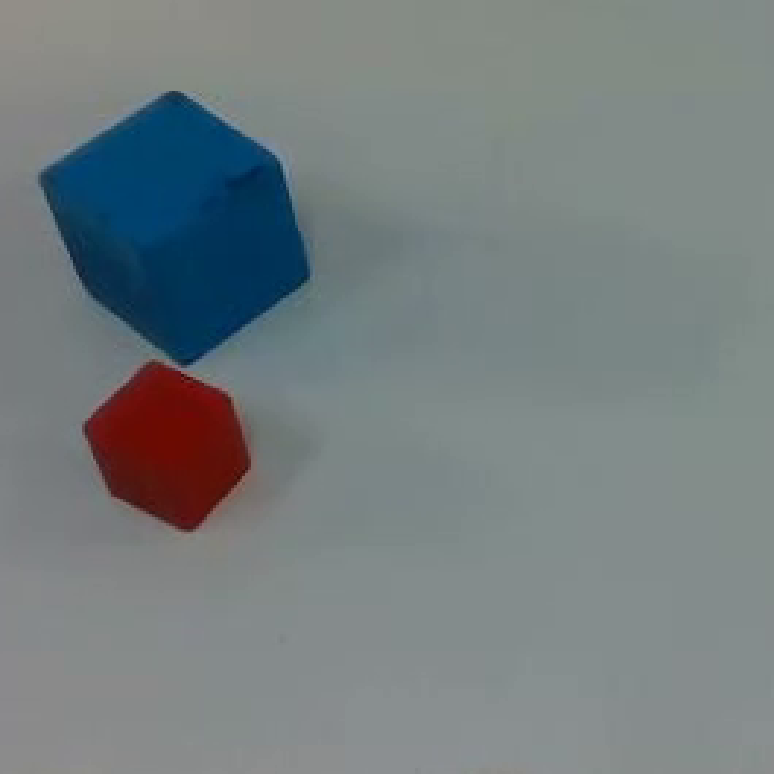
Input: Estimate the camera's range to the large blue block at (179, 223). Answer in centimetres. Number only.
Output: 48.9
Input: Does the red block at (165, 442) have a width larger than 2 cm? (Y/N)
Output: Y
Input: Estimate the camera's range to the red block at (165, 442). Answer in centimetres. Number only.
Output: 46.7
